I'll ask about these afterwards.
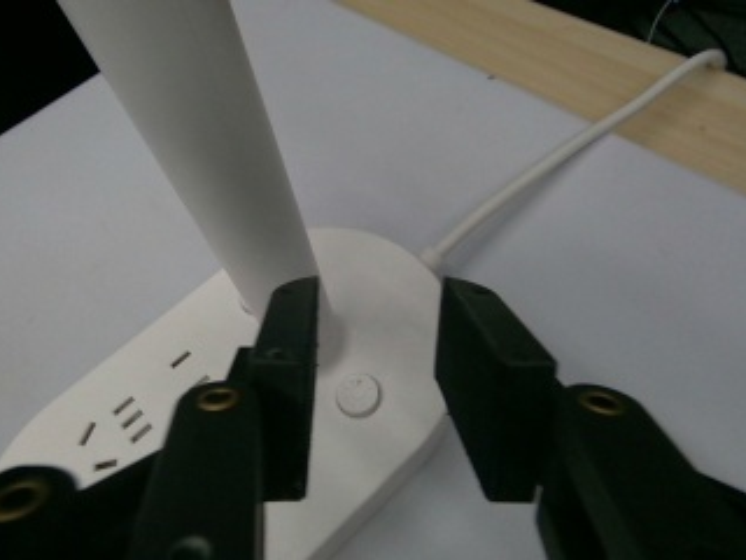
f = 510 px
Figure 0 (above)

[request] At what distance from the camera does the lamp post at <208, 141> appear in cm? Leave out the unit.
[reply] 8.6
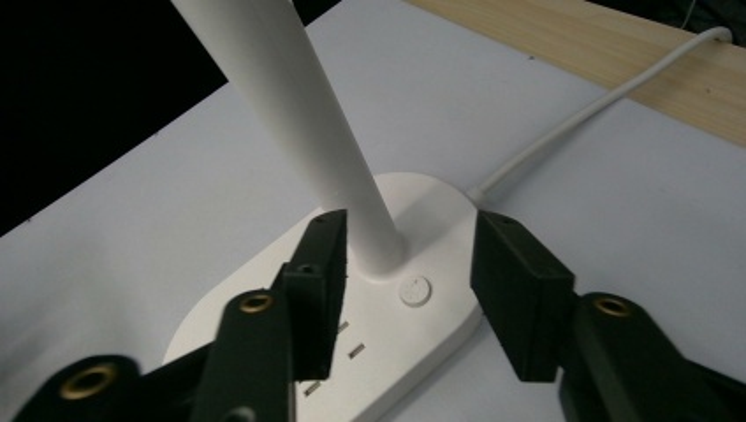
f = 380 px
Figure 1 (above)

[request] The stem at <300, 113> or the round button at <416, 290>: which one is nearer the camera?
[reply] stem
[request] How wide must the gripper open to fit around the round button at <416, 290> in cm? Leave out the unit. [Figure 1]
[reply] 1.3
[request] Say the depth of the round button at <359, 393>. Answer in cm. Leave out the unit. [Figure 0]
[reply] 16.1
